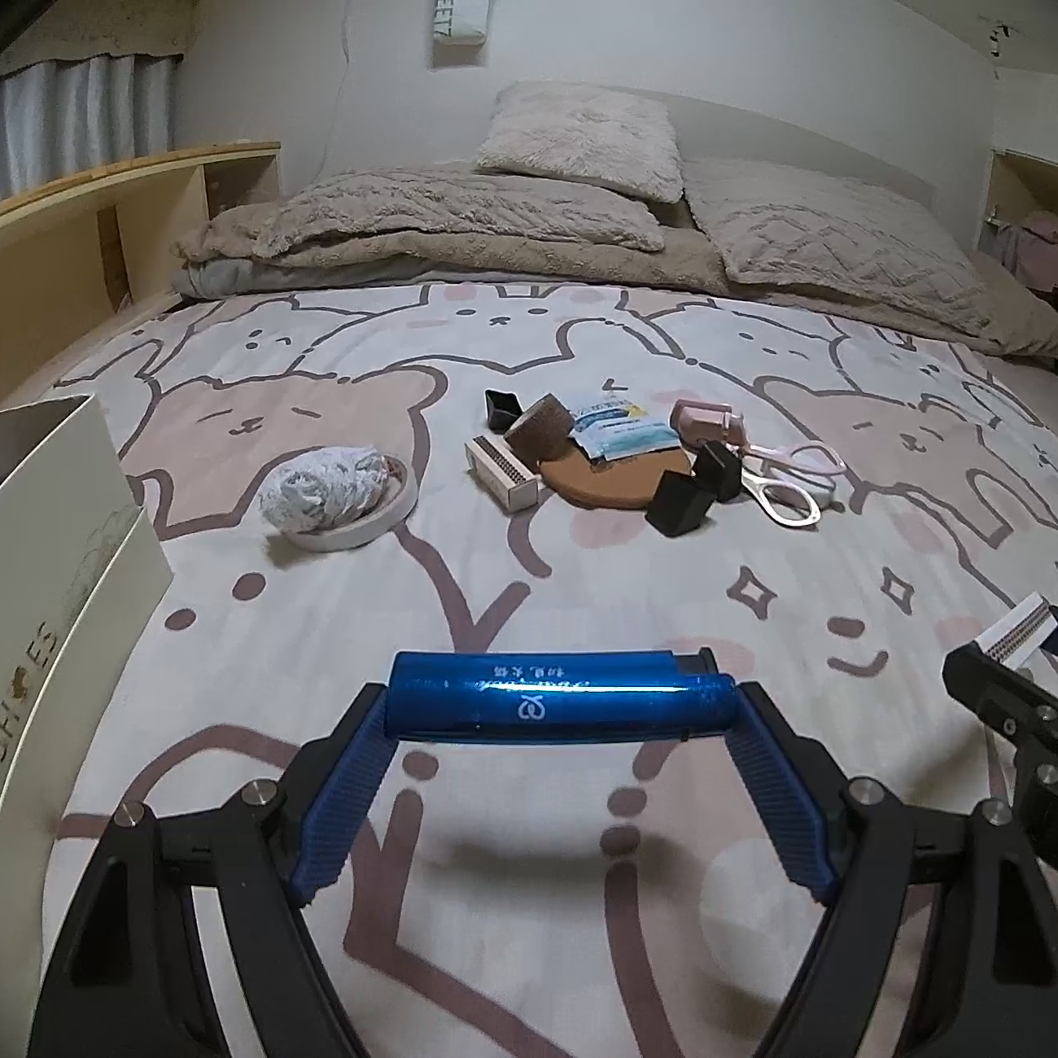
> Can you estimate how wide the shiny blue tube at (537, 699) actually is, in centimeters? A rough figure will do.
2 cm
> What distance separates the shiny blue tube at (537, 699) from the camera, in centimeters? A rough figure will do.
11 cm
